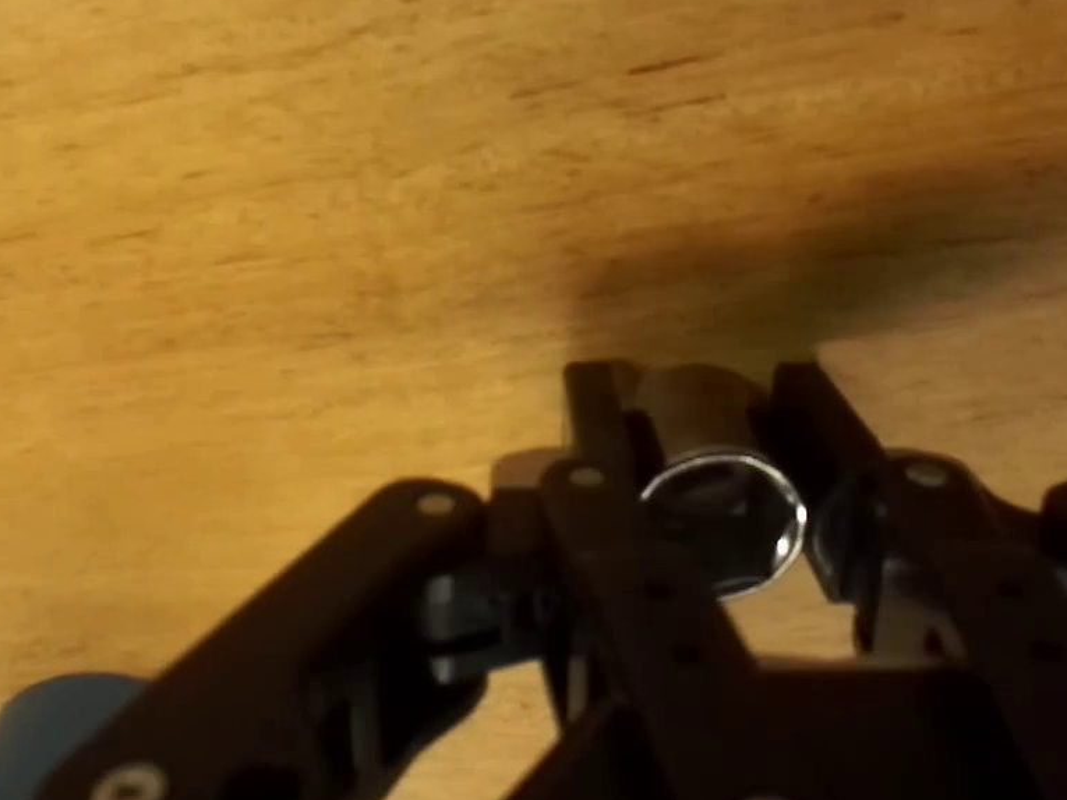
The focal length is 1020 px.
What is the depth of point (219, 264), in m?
0.177
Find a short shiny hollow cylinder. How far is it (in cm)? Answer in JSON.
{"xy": [723, 502], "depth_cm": 14.4}
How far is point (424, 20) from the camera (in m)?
0.154
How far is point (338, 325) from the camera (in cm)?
17.8
